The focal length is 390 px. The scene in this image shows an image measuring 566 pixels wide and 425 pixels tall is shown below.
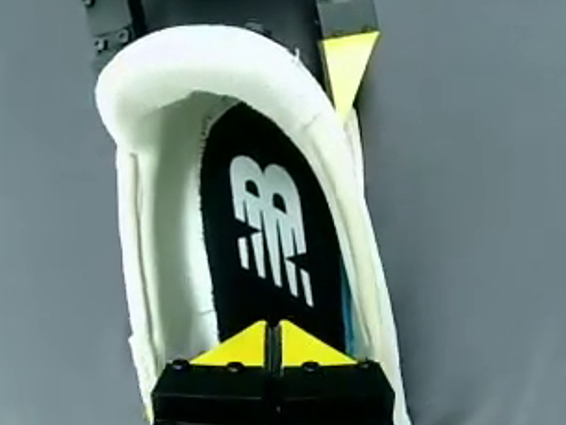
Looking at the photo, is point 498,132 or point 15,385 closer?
point 498,132

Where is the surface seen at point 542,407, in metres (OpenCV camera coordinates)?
(0.164, 0.128, 0.185)

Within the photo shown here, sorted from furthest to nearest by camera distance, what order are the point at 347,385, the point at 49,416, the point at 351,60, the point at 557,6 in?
the point at 49,416
the point at 557,6
the point at 351,60
the point at 347,385

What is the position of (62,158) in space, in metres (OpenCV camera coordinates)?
(-0.125, -0.029, 0.195)

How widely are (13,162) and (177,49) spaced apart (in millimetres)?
192

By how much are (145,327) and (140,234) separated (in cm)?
3.0

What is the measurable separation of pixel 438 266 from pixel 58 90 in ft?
0.753

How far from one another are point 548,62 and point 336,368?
0.636ft

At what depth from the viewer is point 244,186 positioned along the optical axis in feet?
0.482

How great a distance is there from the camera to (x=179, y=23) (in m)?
0.182

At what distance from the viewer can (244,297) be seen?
0.500ft

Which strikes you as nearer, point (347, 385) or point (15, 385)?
point (347, 385)

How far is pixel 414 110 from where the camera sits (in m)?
0.177

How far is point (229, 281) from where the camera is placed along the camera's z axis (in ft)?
0.505

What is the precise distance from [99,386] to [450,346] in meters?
0.206

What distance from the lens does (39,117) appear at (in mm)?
194

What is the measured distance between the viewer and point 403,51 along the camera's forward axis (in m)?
0.174

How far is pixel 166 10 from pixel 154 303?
153 mm

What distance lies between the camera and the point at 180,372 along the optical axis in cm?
8.5

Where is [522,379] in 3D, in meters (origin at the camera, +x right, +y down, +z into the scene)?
(0.141, 0.102, 0.184)

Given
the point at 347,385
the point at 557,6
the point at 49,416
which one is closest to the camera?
the point at 347,385

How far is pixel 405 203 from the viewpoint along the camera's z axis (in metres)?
0.181
